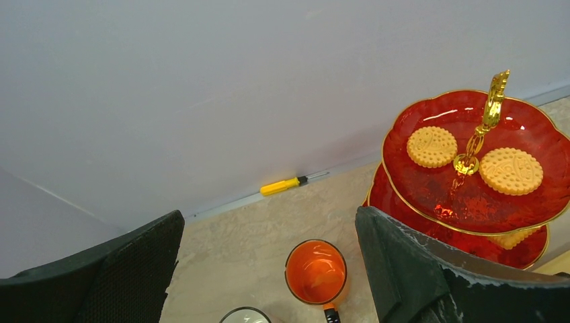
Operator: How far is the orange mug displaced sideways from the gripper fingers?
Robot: 5.1 cm right
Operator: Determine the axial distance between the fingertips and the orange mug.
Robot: 11.6 cm
